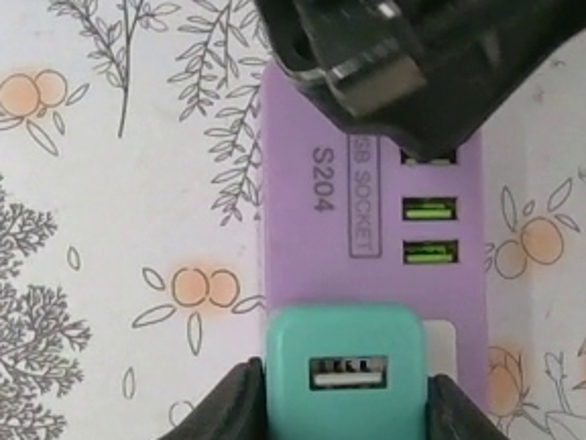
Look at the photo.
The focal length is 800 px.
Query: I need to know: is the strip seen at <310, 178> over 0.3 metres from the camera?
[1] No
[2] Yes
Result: [1]
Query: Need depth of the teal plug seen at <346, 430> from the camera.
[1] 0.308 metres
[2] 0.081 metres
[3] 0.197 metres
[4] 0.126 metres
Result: [4]
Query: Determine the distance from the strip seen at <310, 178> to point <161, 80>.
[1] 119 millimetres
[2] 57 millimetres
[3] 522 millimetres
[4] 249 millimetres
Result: [2]
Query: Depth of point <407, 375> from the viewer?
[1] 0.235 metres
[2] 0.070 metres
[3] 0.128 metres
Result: [3]
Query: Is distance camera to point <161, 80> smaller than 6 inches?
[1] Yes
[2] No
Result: [2]
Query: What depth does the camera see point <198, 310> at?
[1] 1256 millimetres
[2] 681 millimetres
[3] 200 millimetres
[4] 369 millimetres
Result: [3]
